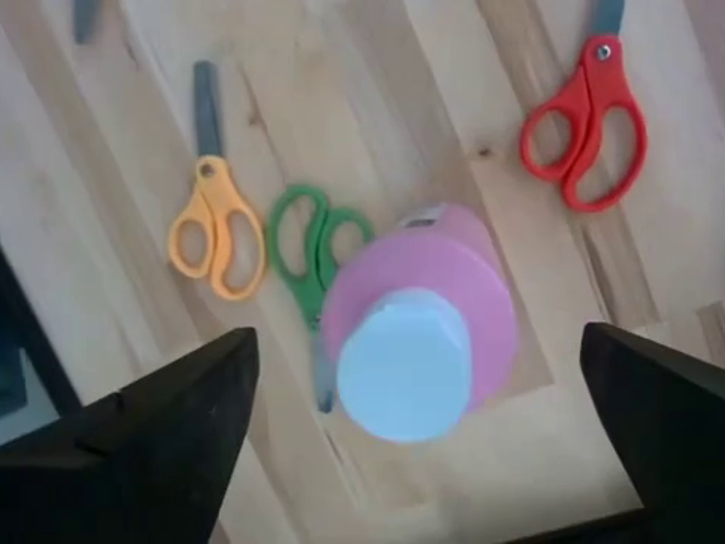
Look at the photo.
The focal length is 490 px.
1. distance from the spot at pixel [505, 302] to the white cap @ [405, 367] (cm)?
about 3.6 centimeters
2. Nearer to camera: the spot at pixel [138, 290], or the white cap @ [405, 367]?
the white cap @ [405, 367]
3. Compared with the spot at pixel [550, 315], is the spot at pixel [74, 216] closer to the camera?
no
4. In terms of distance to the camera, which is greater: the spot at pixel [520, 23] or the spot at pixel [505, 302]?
the spot at pixel [520, 23]
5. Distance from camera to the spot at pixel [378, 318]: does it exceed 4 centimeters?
yes
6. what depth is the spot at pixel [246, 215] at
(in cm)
about 26.6 centimeters
